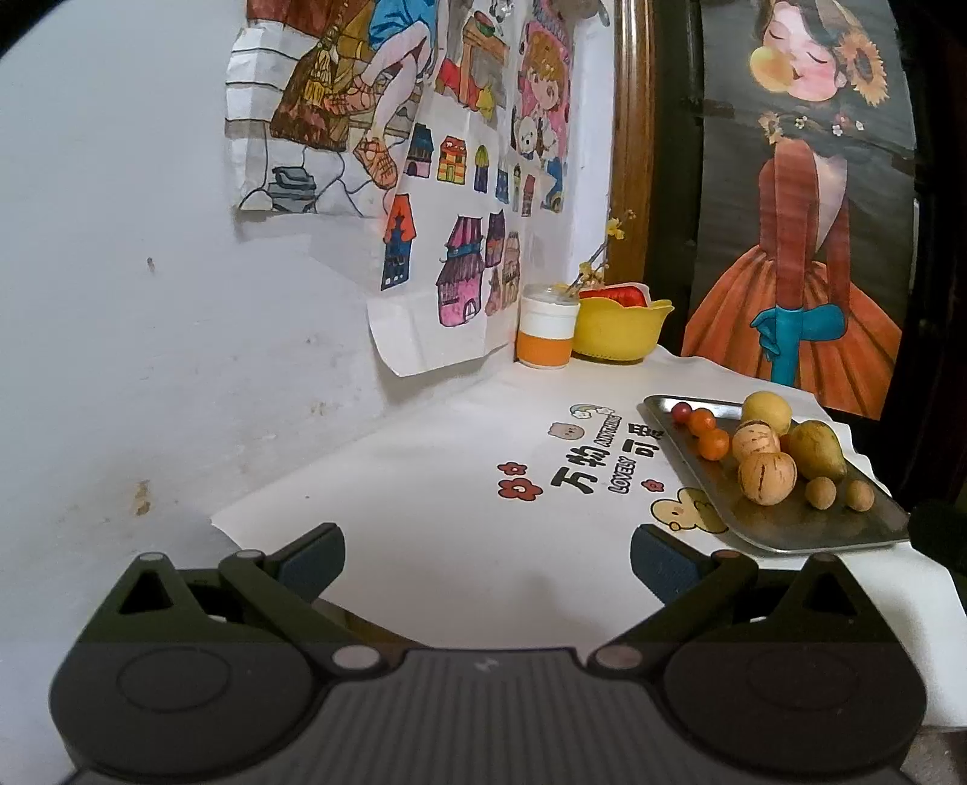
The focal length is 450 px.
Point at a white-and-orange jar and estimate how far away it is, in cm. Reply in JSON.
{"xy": [545, 326], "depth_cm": 59.2}
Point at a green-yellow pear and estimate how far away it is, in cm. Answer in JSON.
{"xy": [815, 450], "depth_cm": 32.3}
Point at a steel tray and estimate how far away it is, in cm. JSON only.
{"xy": [785, 534], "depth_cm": 25.7}
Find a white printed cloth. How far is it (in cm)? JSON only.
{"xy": [459, 532], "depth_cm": 25.4}
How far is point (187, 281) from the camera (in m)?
0.189
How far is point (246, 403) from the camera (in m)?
0.248
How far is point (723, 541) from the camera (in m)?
0.256
